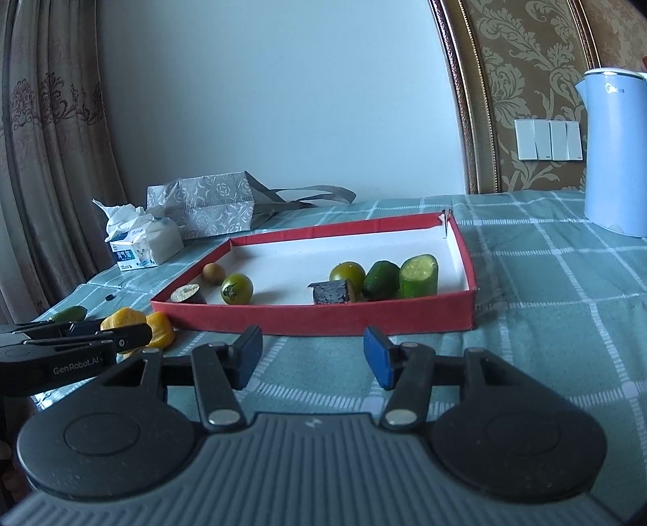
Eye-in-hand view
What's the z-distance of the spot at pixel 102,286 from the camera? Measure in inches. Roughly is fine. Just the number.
19
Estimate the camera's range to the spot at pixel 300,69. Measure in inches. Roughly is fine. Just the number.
27
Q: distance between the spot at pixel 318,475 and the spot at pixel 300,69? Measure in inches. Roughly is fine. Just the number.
33
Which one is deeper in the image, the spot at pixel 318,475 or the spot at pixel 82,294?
spot at pixel 82,294
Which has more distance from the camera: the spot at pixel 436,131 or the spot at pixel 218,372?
spot at pixel 436,131
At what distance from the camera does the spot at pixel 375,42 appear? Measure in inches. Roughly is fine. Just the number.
23
